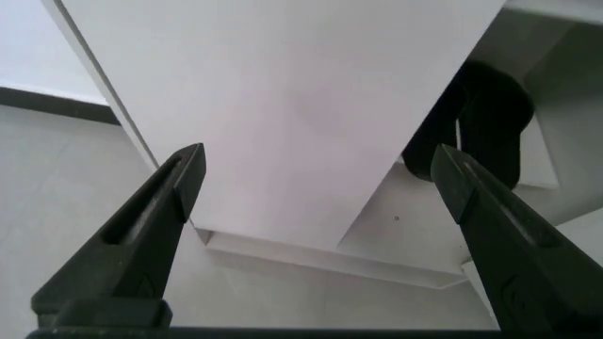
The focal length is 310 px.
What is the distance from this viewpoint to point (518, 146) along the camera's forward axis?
1.292ft

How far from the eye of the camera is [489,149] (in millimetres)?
390

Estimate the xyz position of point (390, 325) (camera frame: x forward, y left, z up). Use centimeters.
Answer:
(61.9, -18.3, -31.8)

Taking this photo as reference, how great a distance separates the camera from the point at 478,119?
0.408 metres

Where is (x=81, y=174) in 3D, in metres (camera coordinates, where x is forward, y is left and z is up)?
(0.733, 0.524, -0.015)

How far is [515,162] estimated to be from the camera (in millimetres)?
383

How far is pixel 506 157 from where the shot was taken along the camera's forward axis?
38.4 cm

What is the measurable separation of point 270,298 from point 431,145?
44.0cm

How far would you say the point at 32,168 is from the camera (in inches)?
28.93

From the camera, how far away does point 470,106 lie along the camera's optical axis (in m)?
0.413

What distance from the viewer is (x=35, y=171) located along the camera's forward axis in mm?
735

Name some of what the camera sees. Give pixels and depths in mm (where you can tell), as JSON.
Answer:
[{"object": "closed cabinet door", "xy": [312, 113]}, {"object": "black slippers", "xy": [490, 113], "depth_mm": 409}]
